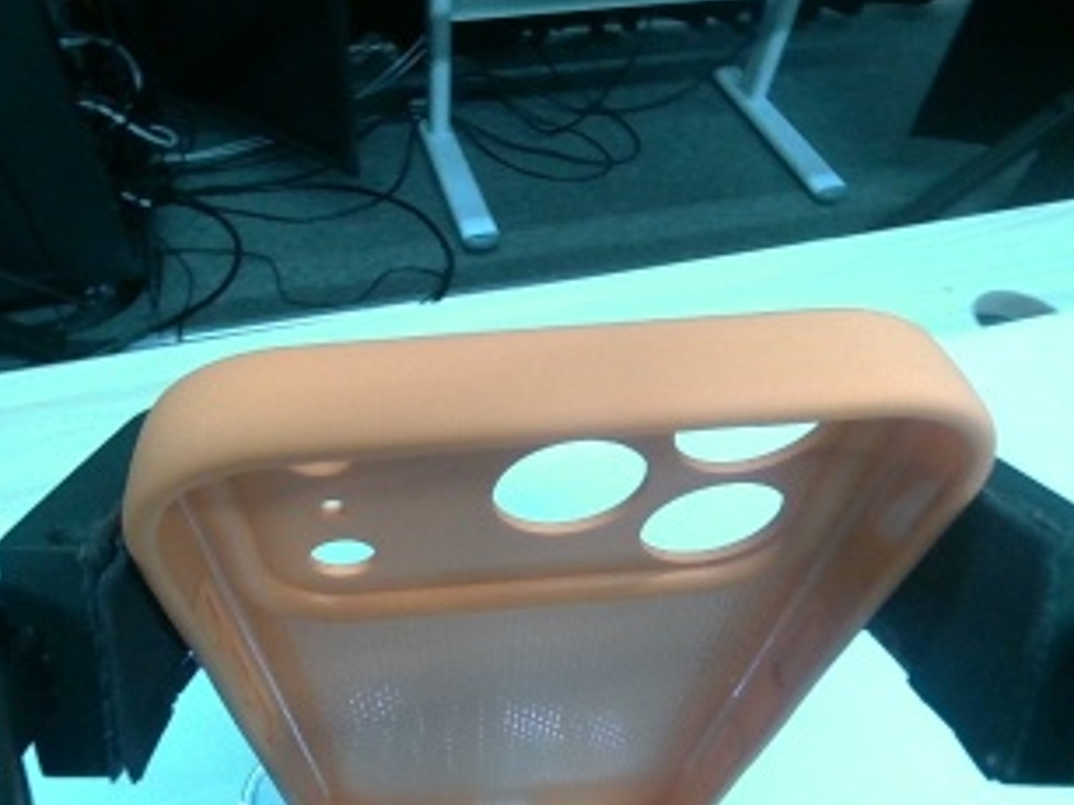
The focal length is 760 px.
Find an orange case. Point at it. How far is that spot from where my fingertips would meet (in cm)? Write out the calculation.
Where the fingertips would meet: at (527, 432), depth ≈ 11.2 cm
Orange case: at (537, 659), depth ≈ 9.4 cm
Ahead = object depth - fingertip depth = 9.4 - 11.2 = -1.8 cm
Right of the fingertips ≈ 0.0 cm
Down from the fingertips ≈ 2.7 cm
Total distance = √(ahead² + right² + down²) = √((-1.8)² + 0.0² + 2.7²) = 3.2 cm
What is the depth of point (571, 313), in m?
0.395
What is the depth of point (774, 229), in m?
1.464
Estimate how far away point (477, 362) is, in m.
0.060
